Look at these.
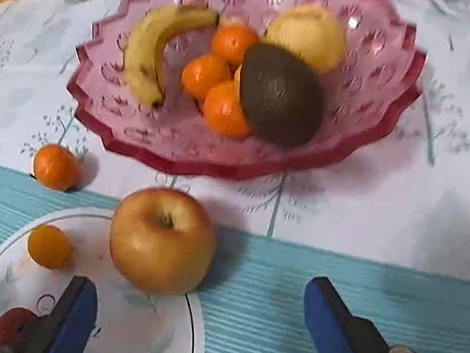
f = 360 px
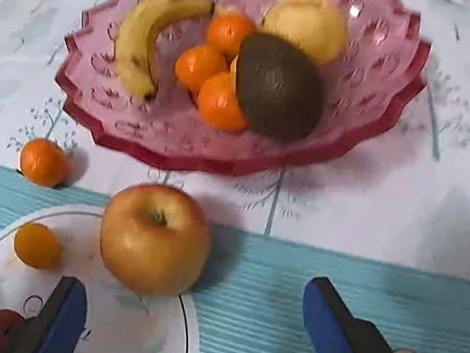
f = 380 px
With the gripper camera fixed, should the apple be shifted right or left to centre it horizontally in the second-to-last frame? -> Right.
